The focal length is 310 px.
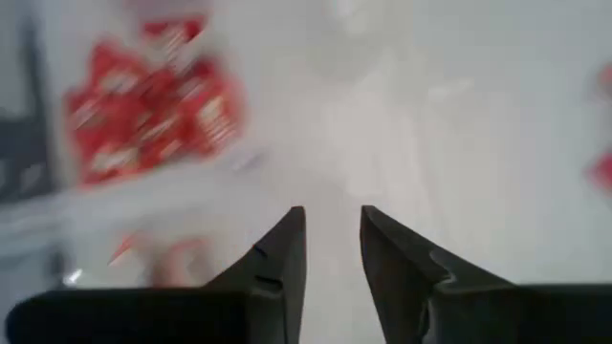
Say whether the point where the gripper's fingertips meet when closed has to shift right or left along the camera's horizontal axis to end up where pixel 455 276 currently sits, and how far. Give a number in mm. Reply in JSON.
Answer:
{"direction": "right", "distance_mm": 20}

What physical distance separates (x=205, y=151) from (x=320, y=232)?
146mm

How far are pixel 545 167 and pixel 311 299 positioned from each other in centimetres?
26.5

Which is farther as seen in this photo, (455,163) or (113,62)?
(113,62)

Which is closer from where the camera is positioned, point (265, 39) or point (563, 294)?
point (563, 294)

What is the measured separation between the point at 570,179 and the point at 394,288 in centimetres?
32.4

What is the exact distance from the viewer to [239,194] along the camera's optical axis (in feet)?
1.058

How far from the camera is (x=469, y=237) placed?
0.302 meters

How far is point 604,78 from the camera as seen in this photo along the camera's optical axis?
11.80 inches

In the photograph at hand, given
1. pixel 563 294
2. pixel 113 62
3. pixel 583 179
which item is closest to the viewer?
pixel 563 294

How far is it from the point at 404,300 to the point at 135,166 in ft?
1.080

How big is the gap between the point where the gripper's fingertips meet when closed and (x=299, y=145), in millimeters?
217

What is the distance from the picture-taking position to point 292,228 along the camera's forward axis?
85mm

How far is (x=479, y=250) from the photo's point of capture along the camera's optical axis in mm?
301

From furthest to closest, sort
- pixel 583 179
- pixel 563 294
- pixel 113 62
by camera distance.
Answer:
pixel 113 62
pixel 583 179
pixel 563 294

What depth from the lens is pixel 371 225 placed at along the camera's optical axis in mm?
91

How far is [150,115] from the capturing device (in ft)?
1.041

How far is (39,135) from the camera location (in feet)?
1.105

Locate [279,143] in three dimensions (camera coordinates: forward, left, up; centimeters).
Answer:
(32.2, 2.6, 2.9)

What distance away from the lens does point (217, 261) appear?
32.1cm

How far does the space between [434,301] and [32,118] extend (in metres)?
0.438

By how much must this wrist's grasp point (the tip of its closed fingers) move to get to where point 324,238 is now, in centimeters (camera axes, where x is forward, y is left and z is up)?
(20.4, -0.9, -4.9)

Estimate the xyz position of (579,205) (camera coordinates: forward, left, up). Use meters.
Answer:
(0.296, -0.265, -0.033)

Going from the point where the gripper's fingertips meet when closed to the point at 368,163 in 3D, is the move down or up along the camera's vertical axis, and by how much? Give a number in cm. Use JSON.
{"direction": "up", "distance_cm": 2.7}

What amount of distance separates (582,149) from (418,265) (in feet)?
1.115

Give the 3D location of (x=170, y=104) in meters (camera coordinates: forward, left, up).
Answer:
(0.315, 0.138, 0.069)

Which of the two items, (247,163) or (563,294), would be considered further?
(247,163)
